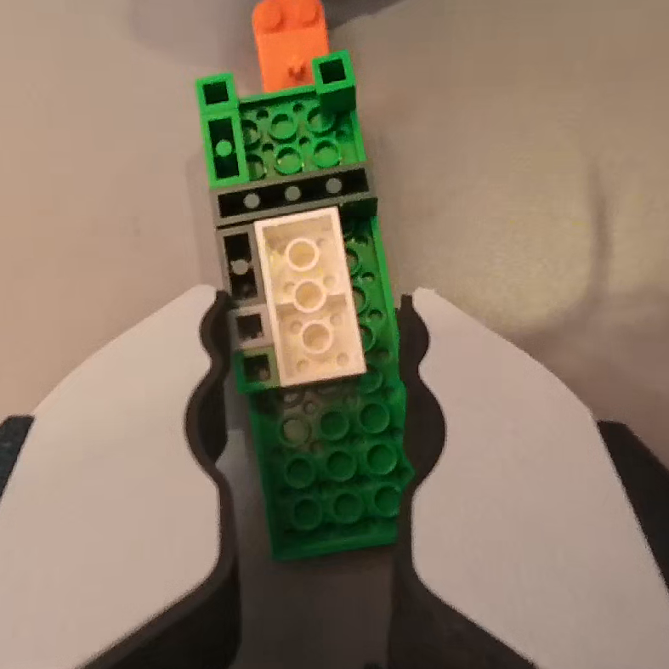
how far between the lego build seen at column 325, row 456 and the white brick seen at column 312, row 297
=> The distance separating the lego build seen at column 325, row 456 and the white brick seen at column 312, row 297 is roughly 0.031m.
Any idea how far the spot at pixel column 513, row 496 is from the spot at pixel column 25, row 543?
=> Between the spot at pixel column 513, row 496 and the spot at pixel column 25, row 543, the distance is 0.056m.
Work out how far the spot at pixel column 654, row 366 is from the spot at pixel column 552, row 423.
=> The real-world distance between the spot at pixel column 654, row 366 and the spot at pixel column 552, row 423 is approximately 0.064m.
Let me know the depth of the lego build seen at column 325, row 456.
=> The range from the camera to the lego build seen at column 325, row 456 is 0.130m.
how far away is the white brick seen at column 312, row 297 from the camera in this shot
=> The distance between the lens and the white brick seen at column 312, row 297 is 0.133m.
